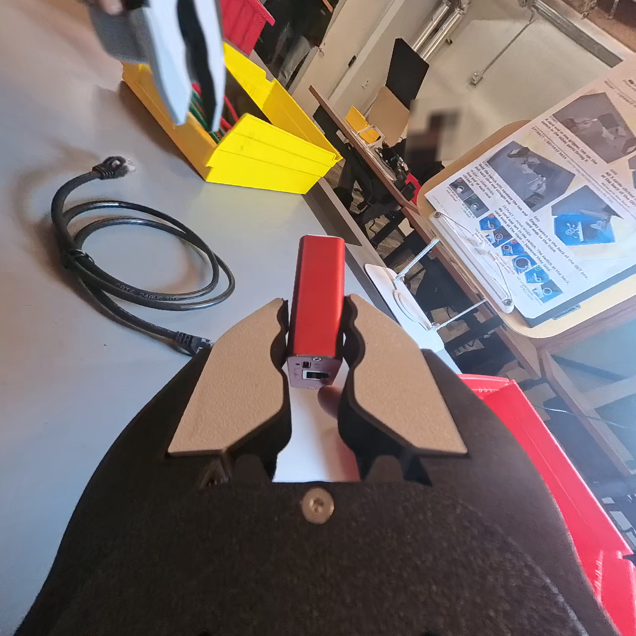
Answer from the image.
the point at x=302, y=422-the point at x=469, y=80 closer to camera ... The point at x=302, y=422
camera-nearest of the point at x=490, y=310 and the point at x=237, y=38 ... The point at x=237, y=38
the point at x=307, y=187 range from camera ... 0.5m
